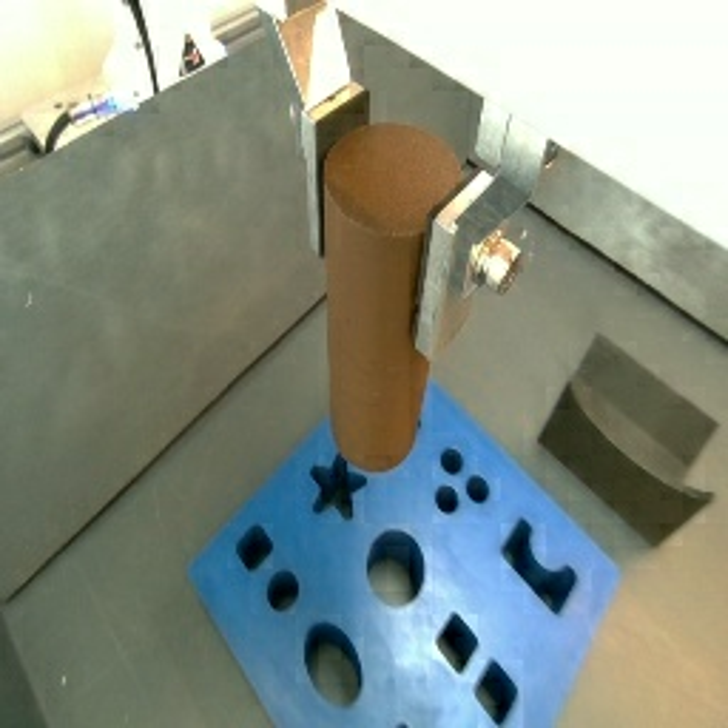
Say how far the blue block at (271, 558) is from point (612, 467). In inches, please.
Straight line: 11.5 inches.
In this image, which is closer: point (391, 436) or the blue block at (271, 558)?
Point (391, 436), by the look of it.
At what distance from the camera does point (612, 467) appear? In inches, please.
15.1 inches.
